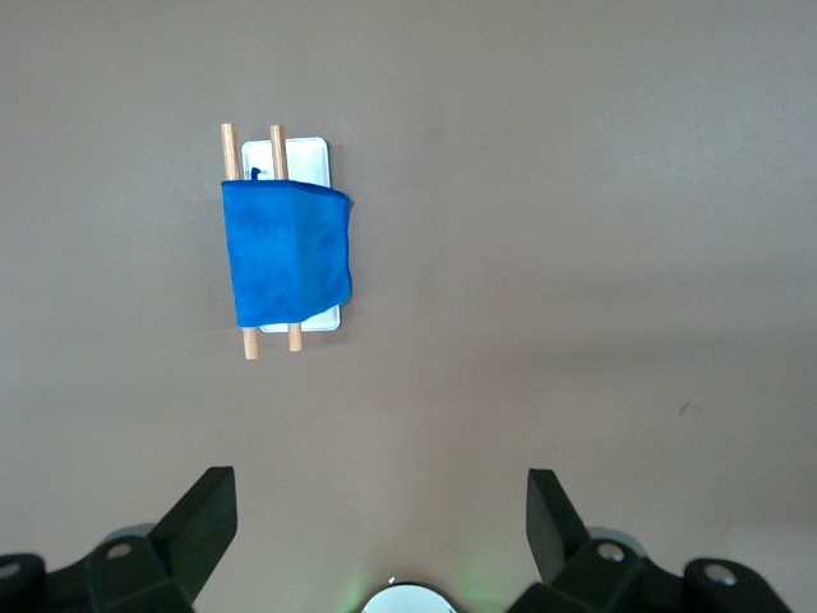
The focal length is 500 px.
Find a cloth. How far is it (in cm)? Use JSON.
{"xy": [287, 226], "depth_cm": 51.8}
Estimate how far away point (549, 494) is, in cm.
13.1
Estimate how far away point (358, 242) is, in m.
0.631
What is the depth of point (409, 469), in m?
0.679
